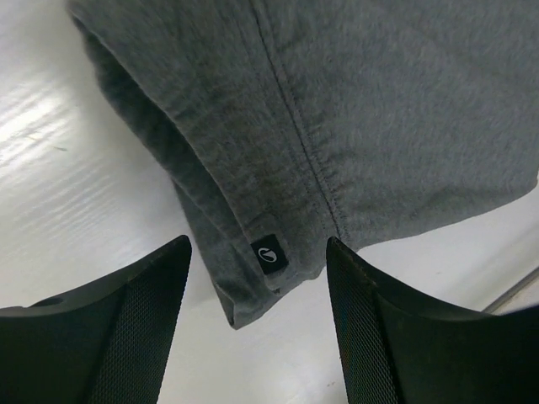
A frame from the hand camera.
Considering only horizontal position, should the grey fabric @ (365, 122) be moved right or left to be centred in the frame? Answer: left
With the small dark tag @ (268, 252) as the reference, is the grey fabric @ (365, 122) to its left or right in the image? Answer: right
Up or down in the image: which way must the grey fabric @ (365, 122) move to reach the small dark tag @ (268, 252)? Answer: down
